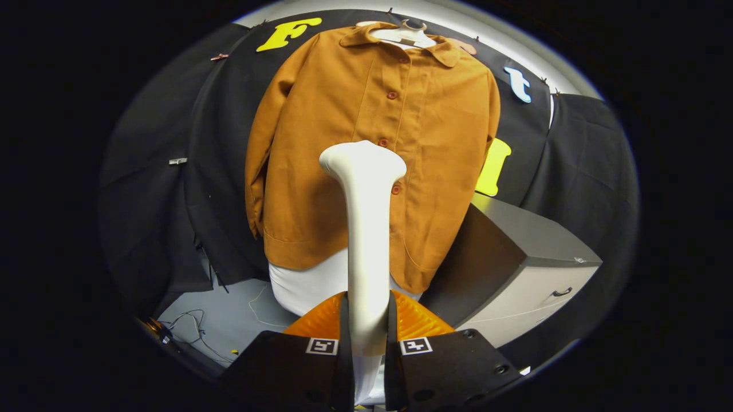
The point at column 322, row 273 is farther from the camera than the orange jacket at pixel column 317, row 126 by 3.3 inches.
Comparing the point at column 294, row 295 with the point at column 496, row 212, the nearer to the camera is the point at column 496, row 212.
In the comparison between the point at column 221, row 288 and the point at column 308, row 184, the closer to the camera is the point at column 308, row 184.
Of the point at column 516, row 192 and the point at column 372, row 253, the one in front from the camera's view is the point at column 372, row 253.
